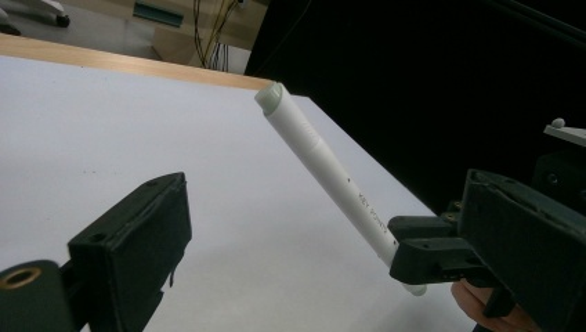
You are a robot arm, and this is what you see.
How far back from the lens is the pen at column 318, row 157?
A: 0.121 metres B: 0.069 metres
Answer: A: 0.121 metres
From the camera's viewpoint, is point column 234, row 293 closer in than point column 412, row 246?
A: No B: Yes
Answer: A: No
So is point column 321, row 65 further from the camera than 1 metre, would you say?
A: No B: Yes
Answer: B: Yes
